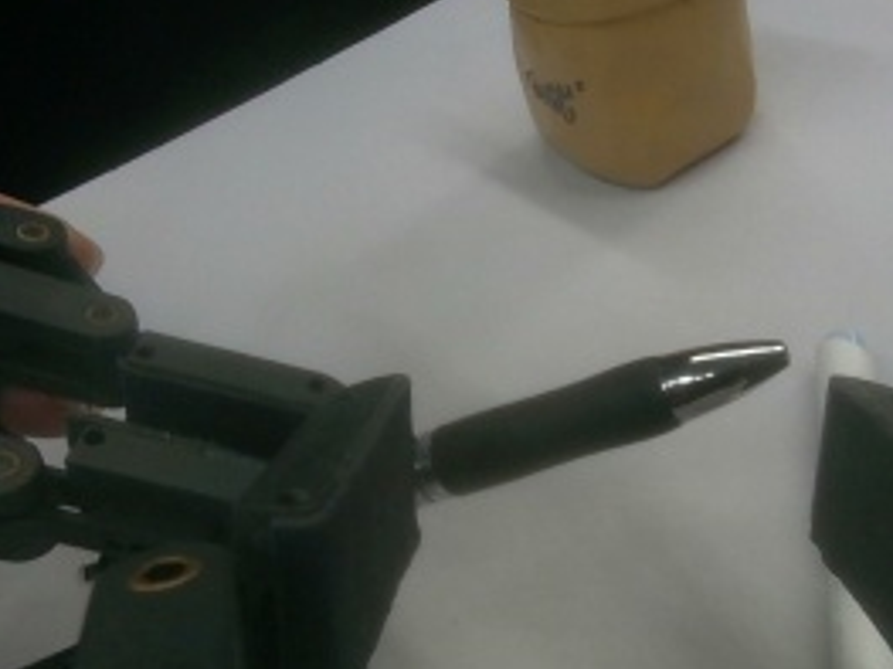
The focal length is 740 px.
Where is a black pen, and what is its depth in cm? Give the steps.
Position in the image: (636, 402)
Edge pixels: (590, 378), (611, 446)
Size in pixels = sqrt((611 - 590)**2 + (446 - 378)**2) = 71 px
True size ~ 1.0 cm
Depth = focal length * true size / size in pixels = 740 * 1.0 / 71 = 10.4 cm
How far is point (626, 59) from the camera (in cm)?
21.8
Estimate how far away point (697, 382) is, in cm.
10.1
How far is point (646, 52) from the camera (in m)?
0.217
